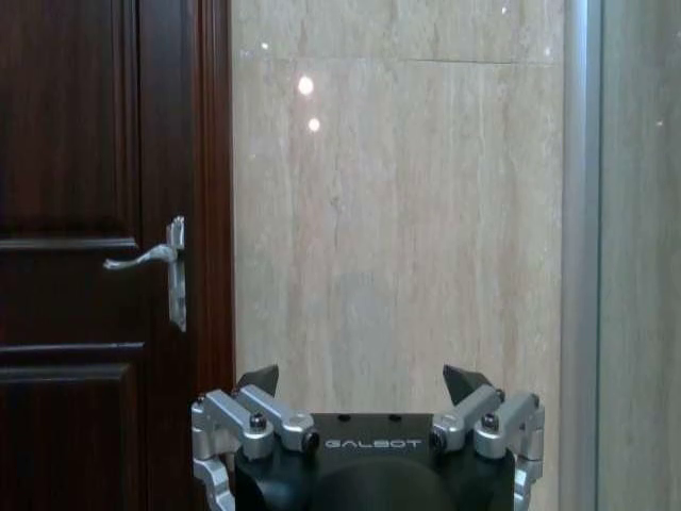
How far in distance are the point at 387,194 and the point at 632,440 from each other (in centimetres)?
49.3

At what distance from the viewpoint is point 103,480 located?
60.4 centimetres

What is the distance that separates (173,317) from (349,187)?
1.148 feet

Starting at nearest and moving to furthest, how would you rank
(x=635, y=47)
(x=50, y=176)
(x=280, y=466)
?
(x=280, y=466) → (x=635, y=47) → (x=50, y=176)

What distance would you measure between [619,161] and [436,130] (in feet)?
0.891

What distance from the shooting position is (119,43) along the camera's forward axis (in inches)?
23.11

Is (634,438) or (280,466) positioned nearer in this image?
(280,466)

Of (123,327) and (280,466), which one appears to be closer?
(280,466)

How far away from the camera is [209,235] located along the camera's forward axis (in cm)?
49.2

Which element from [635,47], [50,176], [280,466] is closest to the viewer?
[280,466]

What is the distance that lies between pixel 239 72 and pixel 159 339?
0.368 meters

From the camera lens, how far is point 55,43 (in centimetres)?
58.2

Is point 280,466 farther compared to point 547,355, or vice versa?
point 547,355

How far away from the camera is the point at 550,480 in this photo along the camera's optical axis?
0.548 metres

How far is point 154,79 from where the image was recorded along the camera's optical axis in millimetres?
591

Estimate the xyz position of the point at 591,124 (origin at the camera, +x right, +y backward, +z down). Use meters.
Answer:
(0.359, -0.506, -0.149)

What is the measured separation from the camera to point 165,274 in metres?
0.601

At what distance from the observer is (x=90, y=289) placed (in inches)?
23.39

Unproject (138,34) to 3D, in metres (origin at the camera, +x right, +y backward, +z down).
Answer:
(-0.357, -0.589, -0.289)

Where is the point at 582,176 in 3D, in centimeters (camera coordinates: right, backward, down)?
(35.1, -51.3, -9.3)

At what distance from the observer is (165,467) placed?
60.9 centimetres

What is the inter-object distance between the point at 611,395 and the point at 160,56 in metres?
0.839

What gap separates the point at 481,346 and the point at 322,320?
0.812 feet
